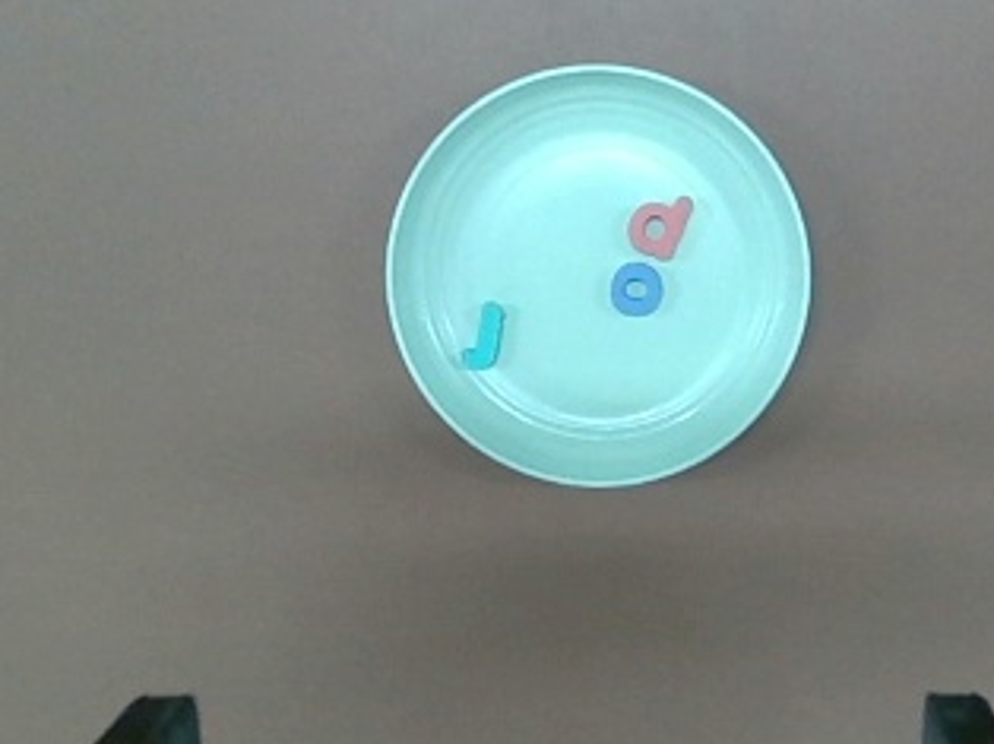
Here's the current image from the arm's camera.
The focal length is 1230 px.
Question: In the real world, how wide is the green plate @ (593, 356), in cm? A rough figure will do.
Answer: 20 cm

